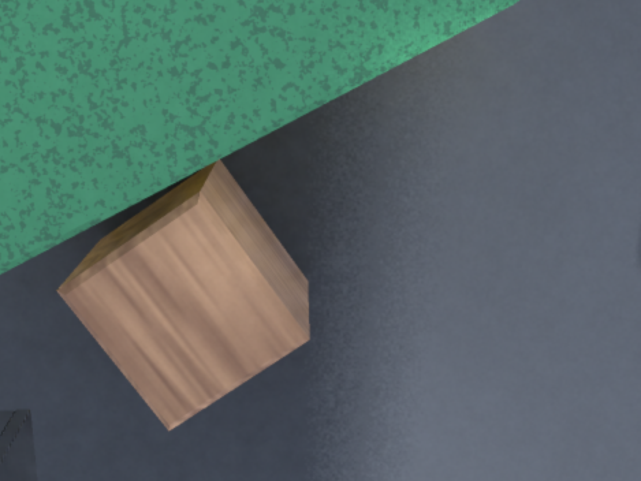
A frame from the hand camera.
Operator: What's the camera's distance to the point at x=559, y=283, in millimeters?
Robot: 169 mm.
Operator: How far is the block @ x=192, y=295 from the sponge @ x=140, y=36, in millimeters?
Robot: 40 mm.
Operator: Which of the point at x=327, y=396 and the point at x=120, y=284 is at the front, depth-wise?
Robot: The point at x=120, y=284.
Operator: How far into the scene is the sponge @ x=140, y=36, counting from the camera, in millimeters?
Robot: 117 mm.
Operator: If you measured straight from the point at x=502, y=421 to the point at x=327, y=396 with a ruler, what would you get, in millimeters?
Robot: 36 mm.
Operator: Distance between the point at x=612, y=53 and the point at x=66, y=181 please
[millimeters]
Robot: 100 mm.
